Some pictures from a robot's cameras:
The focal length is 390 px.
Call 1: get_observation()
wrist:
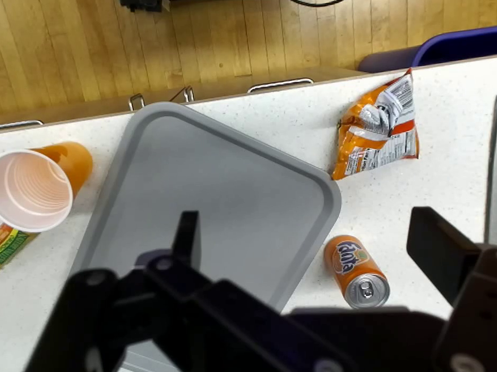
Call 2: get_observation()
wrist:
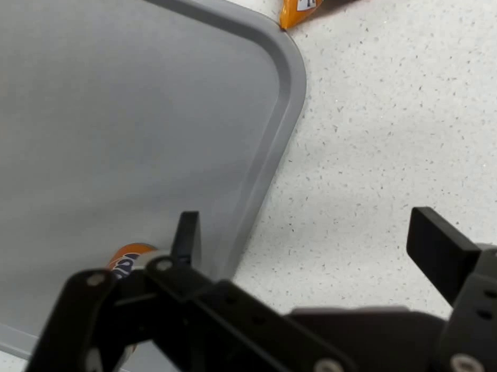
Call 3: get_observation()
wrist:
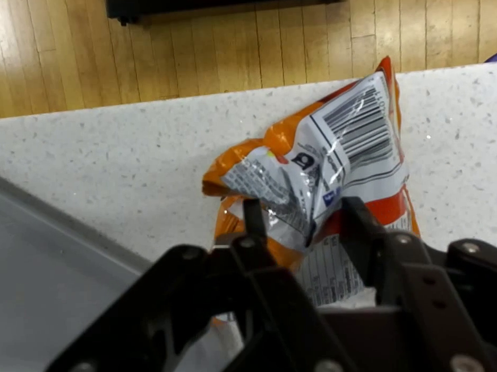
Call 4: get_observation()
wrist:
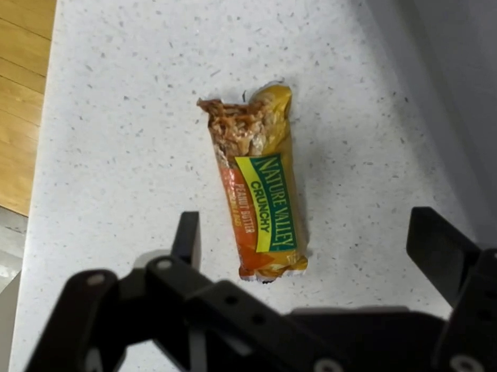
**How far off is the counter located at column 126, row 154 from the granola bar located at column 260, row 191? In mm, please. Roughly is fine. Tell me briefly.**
Straight line: 91mm.

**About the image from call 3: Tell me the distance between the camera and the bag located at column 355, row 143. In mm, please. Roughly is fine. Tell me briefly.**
159mm or so.

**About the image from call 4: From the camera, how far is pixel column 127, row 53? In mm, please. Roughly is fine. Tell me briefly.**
Looks like 207mm.

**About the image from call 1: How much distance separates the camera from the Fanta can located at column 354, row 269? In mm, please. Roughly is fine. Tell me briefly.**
Maybe 479mm.

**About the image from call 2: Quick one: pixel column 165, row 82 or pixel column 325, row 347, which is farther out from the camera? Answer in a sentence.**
It's pixel column 165, row 82.

